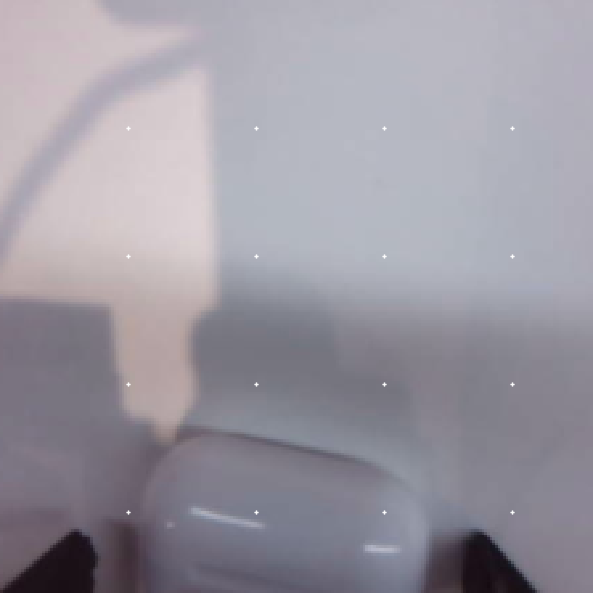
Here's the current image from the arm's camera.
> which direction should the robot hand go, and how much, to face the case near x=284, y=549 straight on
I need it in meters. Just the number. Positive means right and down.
+0.001, -0.008
